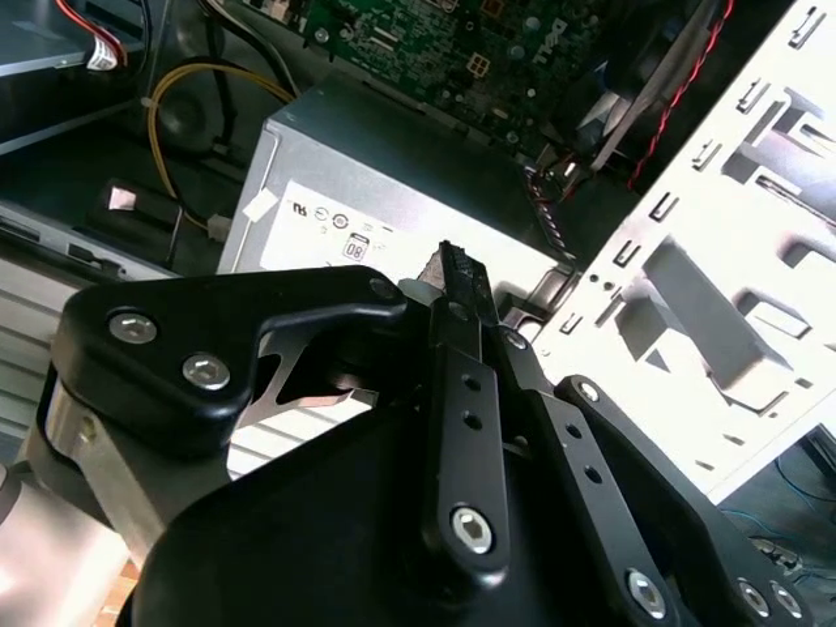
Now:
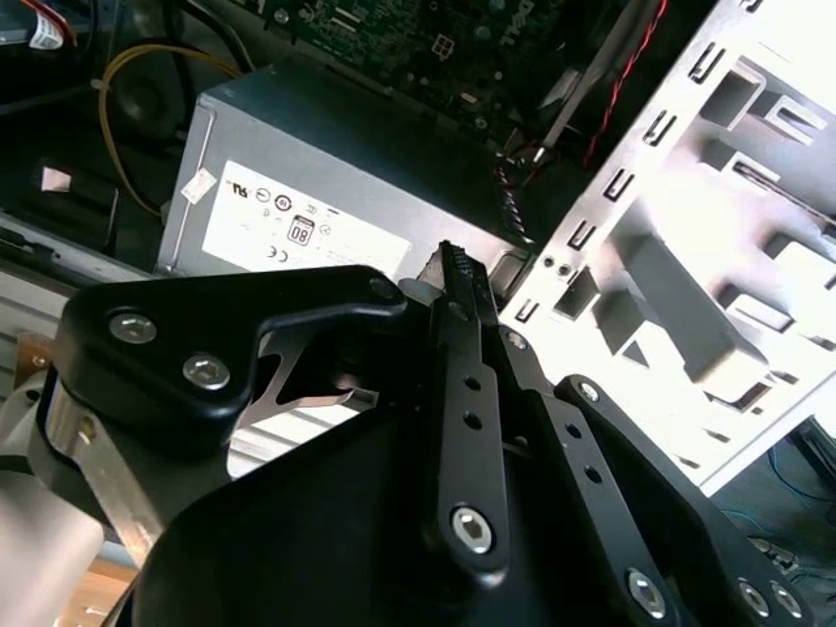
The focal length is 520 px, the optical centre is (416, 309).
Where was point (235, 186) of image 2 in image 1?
[295, 205]
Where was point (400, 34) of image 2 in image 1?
[436, 53]
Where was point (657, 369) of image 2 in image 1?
[678, 374]
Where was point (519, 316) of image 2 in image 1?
[563, 329]
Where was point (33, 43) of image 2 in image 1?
[90, 65]
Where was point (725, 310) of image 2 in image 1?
[745, 317]
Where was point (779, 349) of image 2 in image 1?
[796, 355]
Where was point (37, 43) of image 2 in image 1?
[94, 65]
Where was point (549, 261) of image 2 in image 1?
[594, 278]
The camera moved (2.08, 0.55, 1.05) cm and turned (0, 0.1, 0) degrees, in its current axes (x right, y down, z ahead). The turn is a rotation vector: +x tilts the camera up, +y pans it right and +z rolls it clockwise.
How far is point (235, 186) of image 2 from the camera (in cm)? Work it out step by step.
In image 1: (295, 205)
Lens distortion: small
Corrected for the turn = (295, 205) rotated by (0, -0.1, 0) degrees = (294, 205)
Parallax in x = 294 − 235 = 59 px
Pixels from centre = 294 − 416 = -122 px
Depth = (focal length × move right − pixels from centre × move ahead) ÷ parallax = (520 × 2.08 − (-122) × 1.05) ÷ 59 = (1081.6 − (-128.1)) ÷ 59 = 1209.7 ÷ 59 = 20.5 cm
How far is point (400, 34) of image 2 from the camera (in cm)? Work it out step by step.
In image 1: (436, 53)
Lens distortion: small
Corrected for the turn = (436, 53) rotated by (0, -0.1, 0) degrees = (435, 53)
Parallax in x = 435 − 400 = 35 px
Pixels from centre = 435 − 416 = 19 px
Depth = (focal length × move right − pixels from centre × move ahead) ÷ parallax = (520 × 2.08 − 19 × 1.05) ÷ 35 = (1081.6 − 19.95) ÷ 35 = 1061.65 ÷ 35 = 30.3 cm
